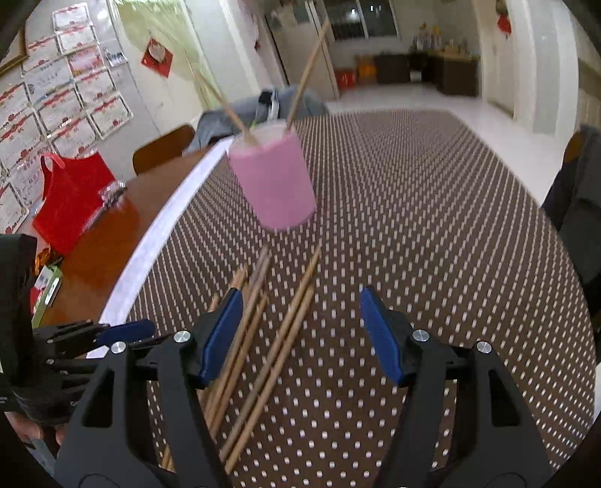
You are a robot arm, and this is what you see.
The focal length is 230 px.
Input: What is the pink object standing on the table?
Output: A cup holding sticks
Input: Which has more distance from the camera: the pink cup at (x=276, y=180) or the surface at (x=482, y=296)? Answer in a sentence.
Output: Between the surface at (x=482, y=296) and the pink cup at (x=276, y=180), the object deeper in the scene is the pink cup at (x=276, y=180).
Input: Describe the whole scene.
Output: A dining table with a brown, white-dotted covering fills most of the view, with wooden sticks lying on it and a pink cup holding two more. A black gripper with blue pads is in the foreground, and a red bag sits at the table's left side. Behind it are a wall covered with certificate-like papers, a chair with a garment over it, and a bright room with a pale tiled floor.
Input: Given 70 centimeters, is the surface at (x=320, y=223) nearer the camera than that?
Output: yes
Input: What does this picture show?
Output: A gripper with blue-padded fingers reaches over a table with a dotted brown covering, where several wooden sticks lie near a pink cup holding more sticks.
